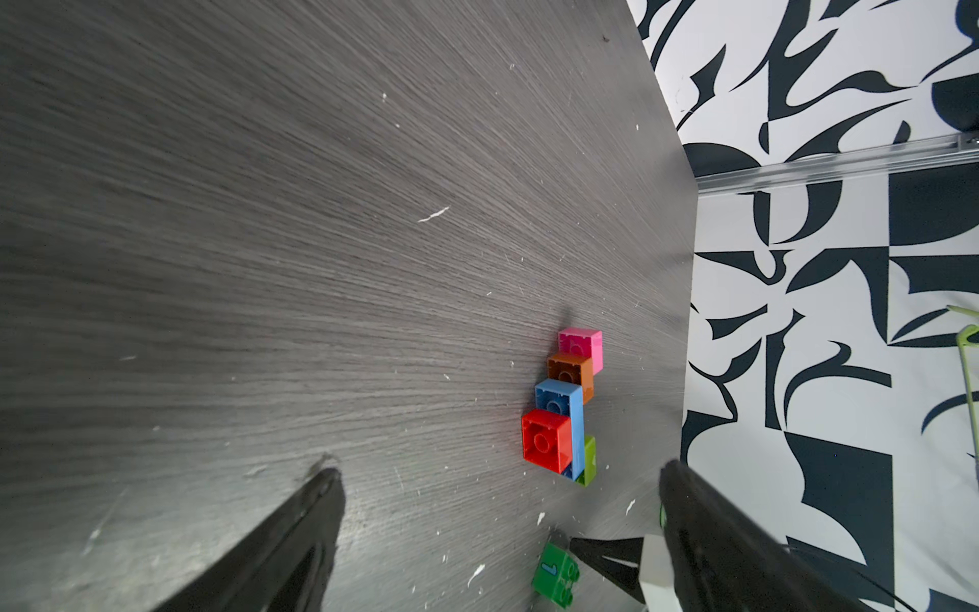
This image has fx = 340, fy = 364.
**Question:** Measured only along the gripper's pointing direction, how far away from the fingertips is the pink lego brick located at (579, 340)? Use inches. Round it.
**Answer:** 7

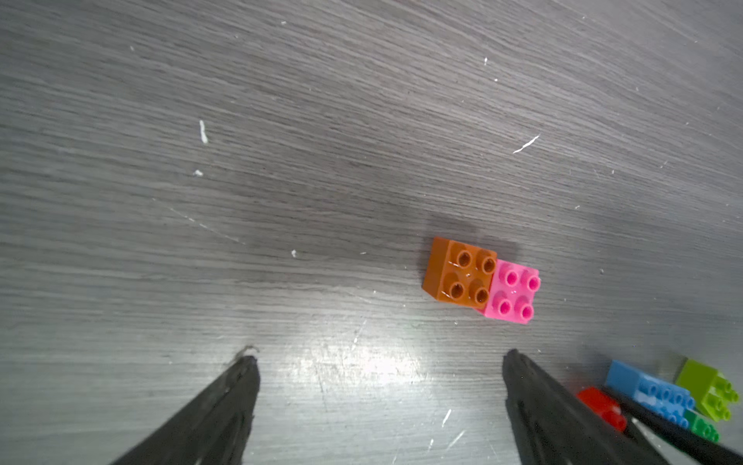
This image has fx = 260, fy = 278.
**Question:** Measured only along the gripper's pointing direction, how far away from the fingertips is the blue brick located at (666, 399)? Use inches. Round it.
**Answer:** 2

